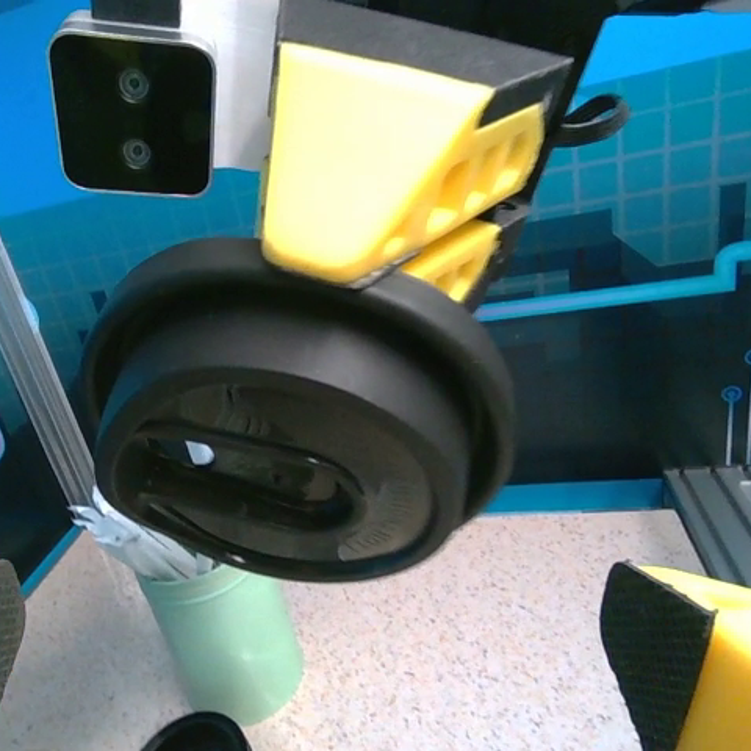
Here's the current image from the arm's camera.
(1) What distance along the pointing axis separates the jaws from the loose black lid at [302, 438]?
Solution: 0.8 inches ahead.
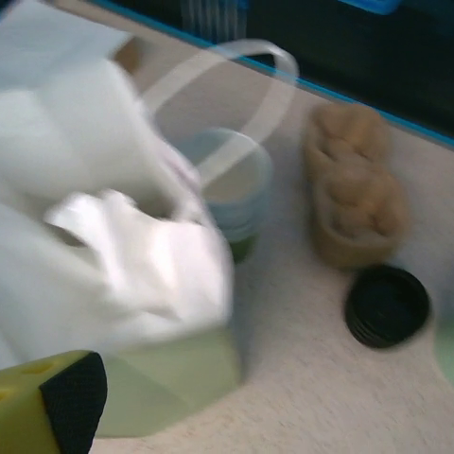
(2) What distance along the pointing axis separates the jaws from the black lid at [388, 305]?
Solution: 10.8 inches ahead.
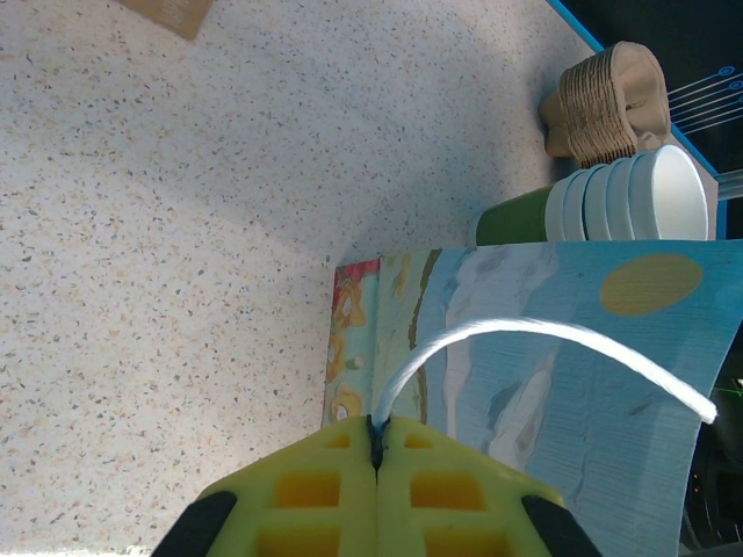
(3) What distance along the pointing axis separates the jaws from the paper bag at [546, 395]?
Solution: 2.5 inches ahead.
